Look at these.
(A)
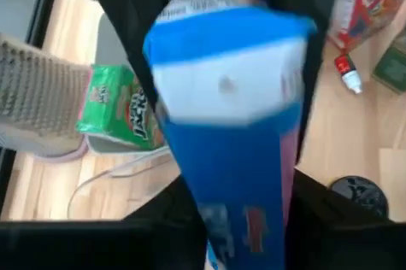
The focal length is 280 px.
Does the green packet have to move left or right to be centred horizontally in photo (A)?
Right.
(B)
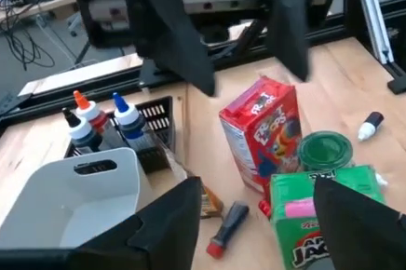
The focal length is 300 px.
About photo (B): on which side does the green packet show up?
Right.
